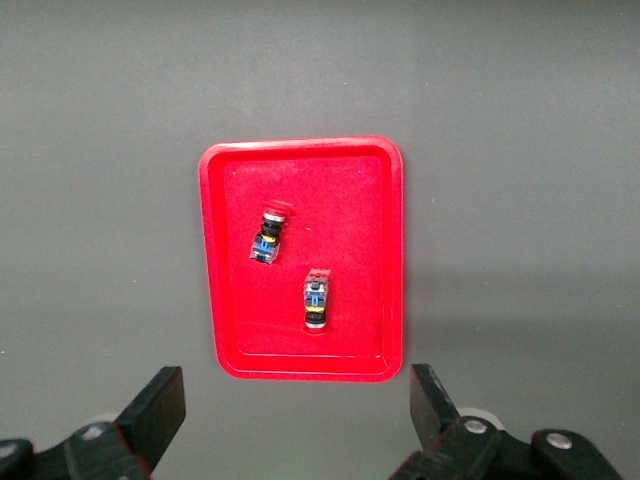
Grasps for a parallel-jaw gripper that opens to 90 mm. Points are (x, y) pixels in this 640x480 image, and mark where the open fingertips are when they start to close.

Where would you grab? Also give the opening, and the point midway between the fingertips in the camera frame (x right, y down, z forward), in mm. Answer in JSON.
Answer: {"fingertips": [[300, 302], [334, 305]], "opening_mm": 48, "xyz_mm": [-9, 83, 542]}

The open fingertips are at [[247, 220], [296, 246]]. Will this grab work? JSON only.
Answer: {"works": true}

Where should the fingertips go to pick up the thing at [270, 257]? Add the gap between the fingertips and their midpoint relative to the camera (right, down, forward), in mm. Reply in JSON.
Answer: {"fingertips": [[252, 228], [288, 238]], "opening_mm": 52, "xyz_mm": [-72, -15, 531]}

